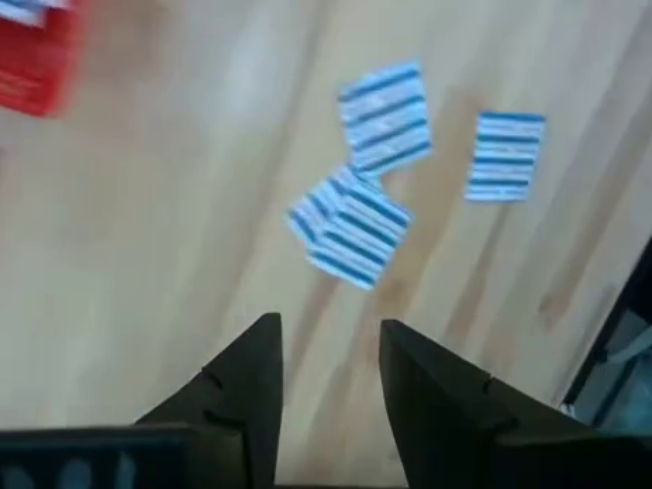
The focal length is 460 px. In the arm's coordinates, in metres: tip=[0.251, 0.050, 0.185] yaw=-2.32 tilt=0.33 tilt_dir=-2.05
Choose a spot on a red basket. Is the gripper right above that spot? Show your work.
Red basket: pixel (2, 61)
Spot straight below the gripper: (219, 213)
Error right in the picture ≈ -0.101 m
Error up in the picture ≈ 0.081 m
Picture right, in the arm's axes = (cos(yaw), sin(yaw)) = (cos(-2.32), sin(-2.32)) = (-0.681, -0.732)
Picture up, in the arm's axes = (-sin(yaw), cos(yaw)) = (0.732, -0.681)
Move = error right * picture right + error up * picture up = -0.101 * (-0.681, -0.732) + 0.081 * (0.732, -0.681) = (0.128, 0.019) m
Target = tip + move = (0.251, 0.050) + (0.128, 0.019) = (0.379, 0.069) m
Distance to move = sqrt(0.128^2 + 0.019^2) = 0.129 m
Lined up (within 0.02 m)? 0.129 >= 0.02, so no
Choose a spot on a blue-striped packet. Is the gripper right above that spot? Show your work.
Blue-striped packet: pixel (352, 252)
Spot straight below the gripper: (219, 213)
Error right in the picture ≈ 0.093 m
Error up in the picture ≈ -0.034 m
Picture right, in the arm's axes = (cos(yaw), sin(yaw)) = (cos(-2.32), sin(-2.32)) = (-0.681, -0.732)
Picture up, in the arm's axes = (-sin(yaw), cos(yaw)) = (0.732, -0.681)
Move = error right * picture right + error up * picture up = 0.093 * (-0.681, -0.732) + (-0.034) * (0.732, -0.681) = (-0.088, -0.045) m
Target = tip + move = (0.251, 0.050) + (-0.088, -0.045) = (0.163, 0.005) m
Distance to move = sqrt((-0.088)^2 + (-0.045)^2) = 0.099 m
Lined up (within 0.02 m)? 0.099 >= 0.02, so no
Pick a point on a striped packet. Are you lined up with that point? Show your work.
Striped packet: pixel (509, 131)
Spot straight below the gripper: (219, 213)
Error right in the picture ≈ 0.215 m
Error up in the picture ≈ 0.049 m
Picture right, in the arm's axes = (cos(yaw), sin(yaw)) = (cos(-2.32), sin(-2.32)) = (-0.681, -0.732)
Picture up, in the arm's axes = (-sin(yaw), cos(yaw)) = (0.732, -0.681)
Move = error right * picture right + error up * picture up = 0.215 * (-0.681, -0.732) + 0.049 * (0.732, -0.681) = (-0.111, -0.191) m
Target = tip + move = (0.251, 0.050) + (-0.111, -0.191) = (0.140, -0.141) m
Distance to move = sqrt((-0.111)^2 + (-0.191)^2) = 0.221 m
Lined up (within 0.02 m)? 0.221 >= 0.02, so no
